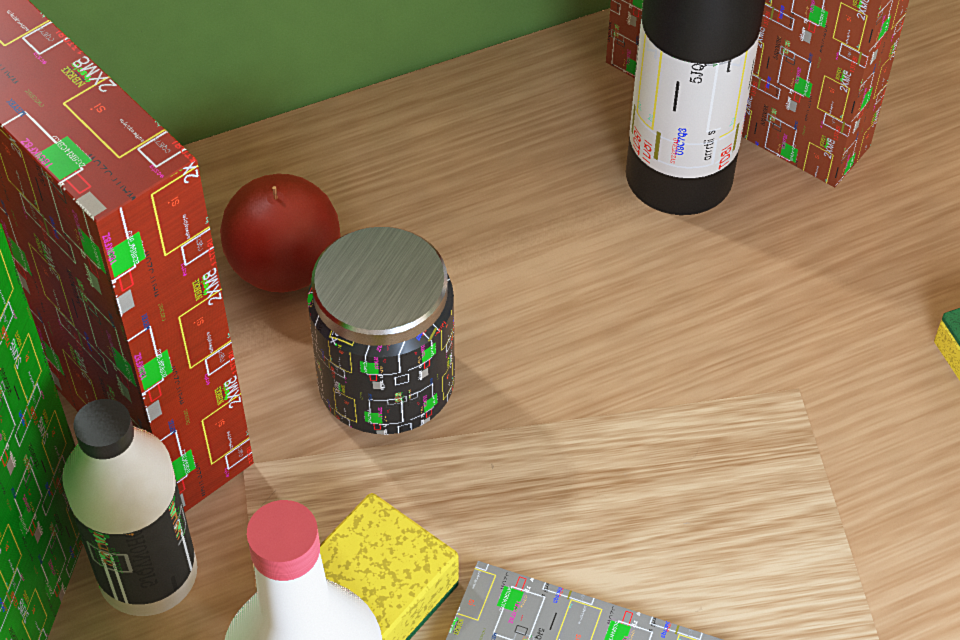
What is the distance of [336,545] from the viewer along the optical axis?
1.07 meters

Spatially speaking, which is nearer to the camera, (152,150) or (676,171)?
(152,150)

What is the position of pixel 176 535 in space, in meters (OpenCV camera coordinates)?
(-0.173, 0.123, 1.039)

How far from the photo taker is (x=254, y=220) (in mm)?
1171

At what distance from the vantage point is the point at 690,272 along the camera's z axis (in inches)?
48.59

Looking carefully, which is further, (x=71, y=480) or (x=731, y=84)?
(x=731, y=84)

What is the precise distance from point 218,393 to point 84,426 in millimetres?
114

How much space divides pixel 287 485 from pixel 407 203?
0.782ft

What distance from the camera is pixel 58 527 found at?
1059mm

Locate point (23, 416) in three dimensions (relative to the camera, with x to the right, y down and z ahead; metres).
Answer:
(-0.244, 0.051, 0.972)

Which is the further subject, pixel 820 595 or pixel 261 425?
pixel 261 425

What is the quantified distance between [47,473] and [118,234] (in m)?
0.19

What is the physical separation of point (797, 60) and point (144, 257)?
49.8cm

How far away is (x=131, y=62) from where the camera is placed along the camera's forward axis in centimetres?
122.1

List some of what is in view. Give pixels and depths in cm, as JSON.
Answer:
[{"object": "bottle", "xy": [128, 511], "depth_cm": 98.8}]

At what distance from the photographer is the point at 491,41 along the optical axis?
1358mm

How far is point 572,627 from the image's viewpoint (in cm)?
106.4

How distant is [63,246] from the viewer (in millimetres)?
958
